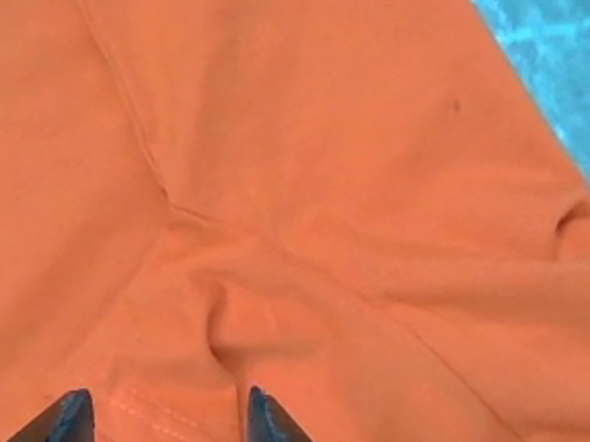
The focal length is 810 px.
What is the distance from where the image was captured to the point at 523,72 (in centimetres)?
28.8

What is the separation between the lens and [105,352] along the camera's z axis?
27.5 centimetres

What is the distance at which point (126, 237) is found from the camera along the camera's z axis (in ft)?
0.931

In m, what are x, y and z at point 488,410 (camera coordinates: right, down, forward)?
(0.062, 0.061, 0.265)

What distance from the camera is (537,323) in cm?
26.9

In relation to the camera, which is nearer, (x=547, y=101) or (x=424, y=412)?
(x=424, y=412)

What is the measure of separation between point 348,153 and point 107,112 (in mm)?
86

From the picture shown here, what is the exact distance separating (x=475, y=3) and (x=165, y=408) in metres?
0.171

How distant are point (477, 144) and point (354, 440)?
0.105 meters

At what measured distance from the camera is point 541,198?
0.903 feet

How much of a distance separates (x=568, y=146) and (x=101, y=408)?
17.9cm

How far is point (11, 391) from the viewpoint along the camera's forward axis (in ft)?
0.922

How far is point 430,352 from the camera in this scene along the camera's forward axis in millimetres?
267

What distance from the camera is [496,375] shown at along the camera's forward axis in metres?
0.267

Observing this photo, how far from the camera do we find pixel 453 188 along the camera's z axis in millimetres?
278

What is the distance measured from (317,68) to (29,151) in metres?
0.105

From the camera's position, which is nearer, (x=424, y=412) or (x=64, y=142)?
(x=424, y=412)

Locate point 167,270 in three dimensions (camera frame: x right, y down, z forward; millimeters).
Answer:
(-45, 17, 279)

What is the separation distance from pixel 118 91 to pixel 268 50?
0.055 meters

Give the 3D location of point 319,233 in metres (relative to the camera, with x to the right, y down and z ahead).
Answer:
(0.008, 0.005, 0.275)
